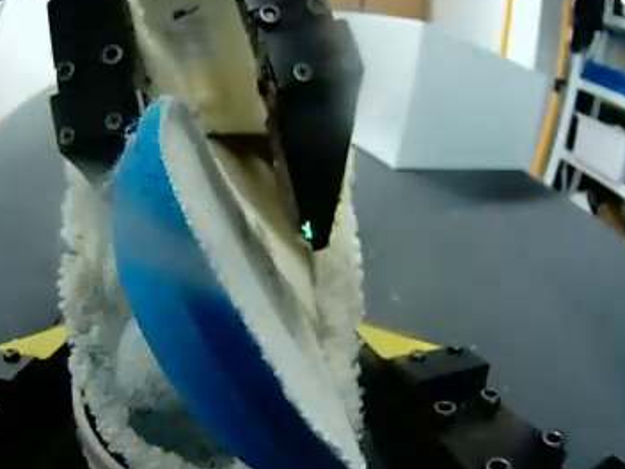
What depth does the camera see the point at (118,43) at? 78 mm
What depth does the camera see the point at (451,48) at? 317 mm
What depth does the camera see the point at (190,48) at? 99 mm
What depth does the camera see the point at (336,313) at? 90 mm
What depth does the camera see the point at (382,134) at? 365 mm
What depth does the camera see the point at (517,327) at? 176 mm
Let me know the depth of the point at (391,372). 87 mm
